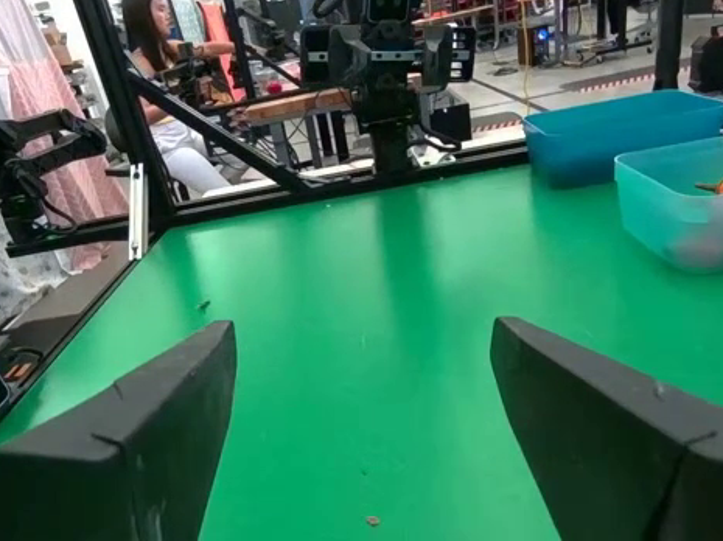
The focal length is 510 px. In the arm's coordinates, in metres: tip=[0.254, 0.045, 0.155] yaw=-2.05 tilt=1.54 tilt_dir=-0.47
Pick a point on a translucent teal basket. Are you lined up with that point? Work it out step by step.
Translucent teal basket: pixel (711, 232)
Where the gripper would land if lowered straight down: below the picture
Gap right in the picture ≈ 0.272 m
Gap up in the picture ≈ 0.261 m
Picture right, in the arm's axes = (cos(yaw), sin(yaw)) = (cos(-2.05), sin(-2.05)) = (-0.461, -0.887)
Picture up, in the arm's axes = (-sin(yaw), cos(yaw)) = (0.887, -0.461)
Move = gap right · picture right + gap up · picture up = 0.272 · (-0.461, -0.887) + 0.261 · (0.887, -0.461) = (0.106, -0.362) m
Target = tip + move = (0.254, 0.045) + (0.106, -0.362) = (0.360, -0.317) m
Length of the move = √(0.106² + (-0.362)²) = 0.377 m
Lined up (within 0.02 m)? 0.377 ≥ 0.02, so no
